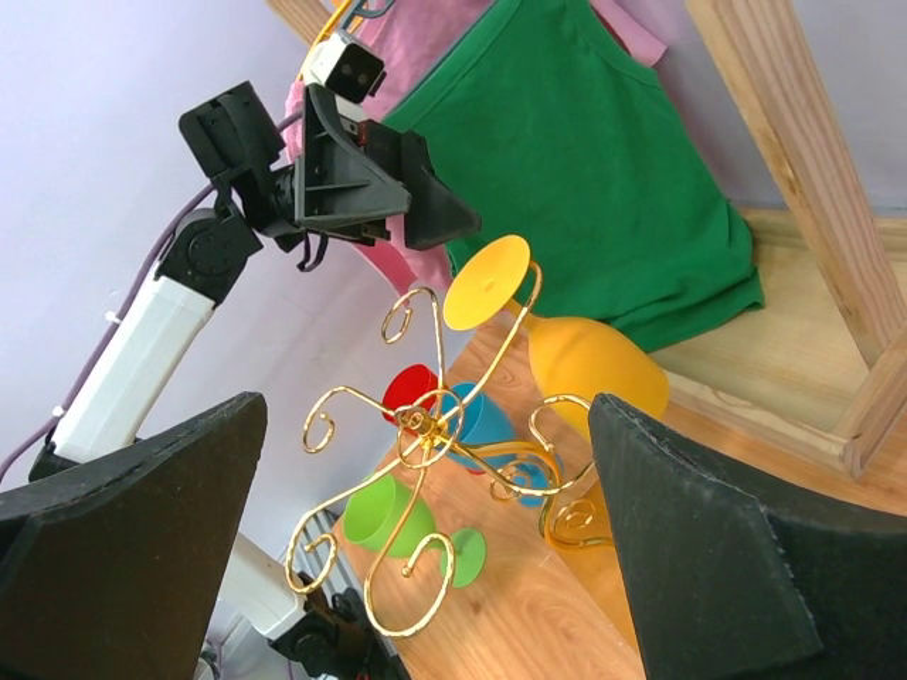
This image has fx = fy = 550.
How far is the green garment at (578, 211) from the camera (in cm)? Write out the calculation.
Physical span: about 41.2 cm
Edge pixels: (471, 31), (659, 346)
Span in the image = sqrt((659 - 471)^2 + (346 - 31)^2) = 367 px
Distance from the camera = focal length * physical span / span in the image = 550 * 41.2 / 367 = 61.7 cm
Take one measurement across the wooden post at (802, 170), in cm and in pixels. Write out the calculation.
Physical span: about 5.0 cm
Edge pixels: (777, 183), (847, 149)
Span in the image = sqrt((847 - 777)^2 + (183 - 149)^2) = 78 px
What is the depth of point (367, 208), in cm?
37.0
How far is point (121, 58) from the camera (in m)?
0.685
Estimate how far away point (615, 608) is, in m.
0.516
